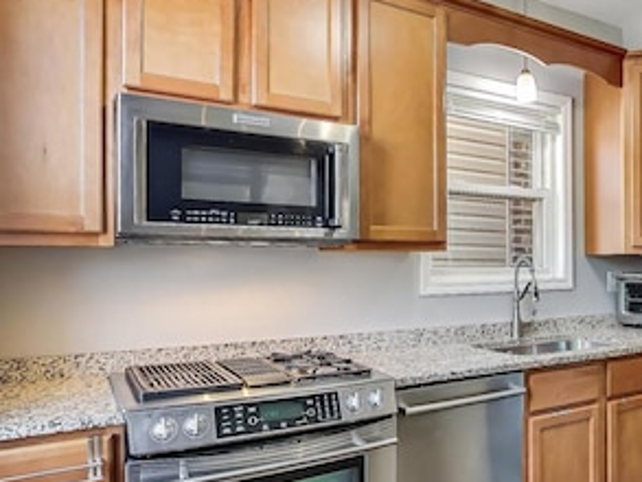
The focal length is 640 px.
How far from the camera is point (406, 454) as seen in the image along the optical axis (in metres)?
2.26

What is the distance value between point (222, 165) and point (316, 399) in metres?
0.85

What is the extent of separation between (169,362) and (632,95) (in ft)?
8.78

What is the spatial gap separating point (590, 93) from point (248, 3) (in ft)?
6.93

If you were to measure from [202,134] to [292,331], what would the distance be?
3.13 ft

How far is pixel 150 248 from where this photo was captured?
8.61 ft

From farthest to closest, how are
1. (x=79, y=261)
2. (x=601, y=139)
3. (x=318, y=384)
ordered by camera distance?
(x=601, y=139)
(x=79, y=261)
(x=318, y=384)

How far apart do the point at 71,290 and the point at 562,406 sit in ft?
6.42

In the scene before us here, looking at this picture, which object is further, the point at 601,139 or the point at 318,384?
the point at 601,139

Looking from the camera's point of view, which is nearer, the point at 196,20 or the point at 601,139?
the point at 196,20

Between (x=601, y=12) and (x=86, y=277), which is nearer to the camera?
(x=86, y=277)

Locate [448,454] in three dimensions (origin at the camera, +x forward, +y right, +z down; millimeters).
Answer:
(2331, 478, 803)

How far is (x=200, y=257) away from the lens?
8.82 ft

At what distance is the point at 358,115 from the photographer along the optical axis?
8.49 feet

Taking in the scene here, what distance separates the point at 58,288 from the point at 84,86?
2.35 feet

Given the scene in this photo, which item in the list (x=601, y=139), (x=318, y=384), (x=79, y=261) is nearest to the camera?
(x=318, y=384)

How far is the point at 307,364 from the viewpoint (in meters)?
2.38

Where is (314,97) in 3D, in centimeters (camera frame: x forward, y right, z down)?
(251, 0, -53)

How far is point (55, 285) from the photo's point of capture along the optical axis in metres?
2.50

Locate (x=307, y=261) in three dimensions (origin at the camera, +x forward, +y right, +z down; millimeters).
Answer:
(2868, -36, 95)

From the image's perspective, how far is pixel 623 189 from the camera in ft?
10.9

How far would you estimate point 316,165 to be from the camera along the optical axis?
242cm

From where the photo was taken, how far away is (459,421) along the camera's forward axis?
7.71 ft
